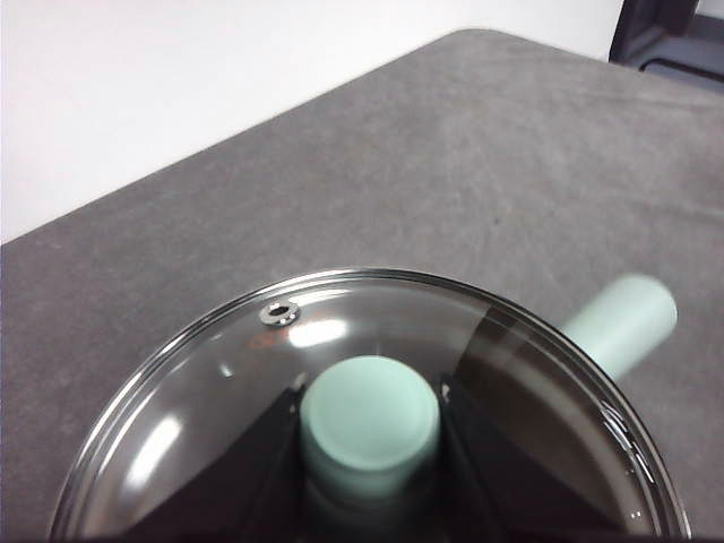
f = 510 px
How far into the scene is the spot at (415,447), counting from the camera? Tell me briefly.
I'd say 10.0 centimeters.
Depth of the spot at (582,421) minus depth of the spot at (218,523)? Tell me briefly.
8.5 centimeters farther.
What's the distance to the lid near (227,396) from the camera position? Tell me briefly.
Close to 16.8 centimeters.
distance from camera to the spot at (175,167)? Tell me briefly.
I'd estimate 50.4 centimeters.
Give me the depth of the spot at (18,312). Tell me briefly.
That's 37.4 centimeters.
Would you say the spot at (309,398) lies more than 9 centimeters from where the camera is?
Yes
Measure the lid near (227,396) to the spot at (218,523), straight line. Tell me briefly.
Looks like 10.1 centimeters.
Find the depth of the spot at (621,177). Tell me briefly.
Around 48.3 centimeters.
